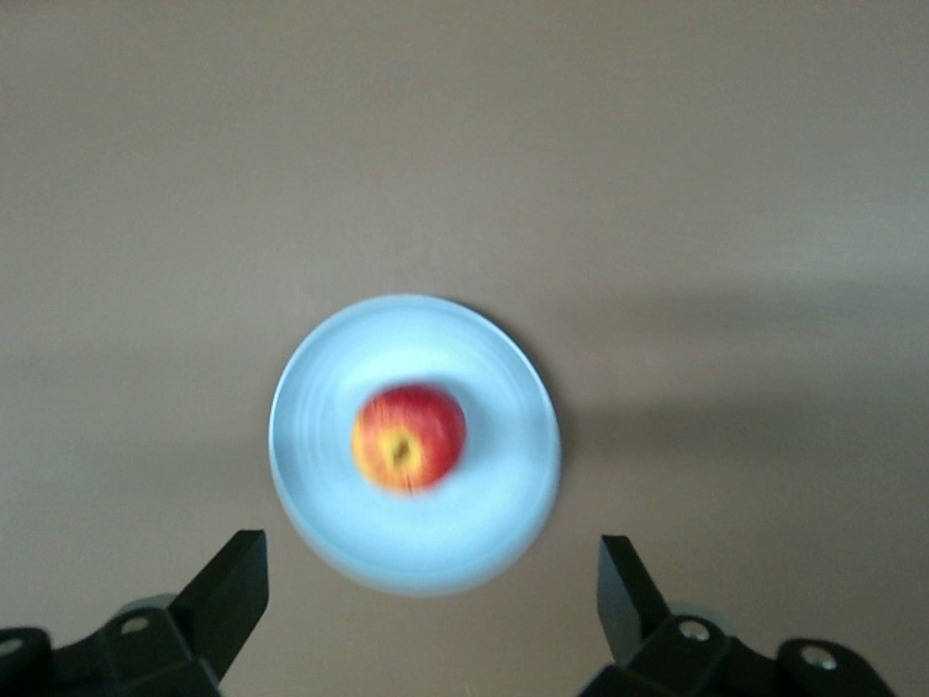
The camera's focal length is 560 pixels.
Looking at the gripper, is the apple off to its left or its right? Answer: left
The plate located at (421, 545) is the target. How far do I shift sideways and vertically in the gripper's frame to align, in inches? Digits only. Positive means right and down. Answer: -1, 4
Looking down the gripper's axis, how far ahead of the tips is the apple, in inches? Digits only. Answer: 7
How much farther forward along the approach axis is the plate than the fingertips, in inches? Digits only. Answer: 9
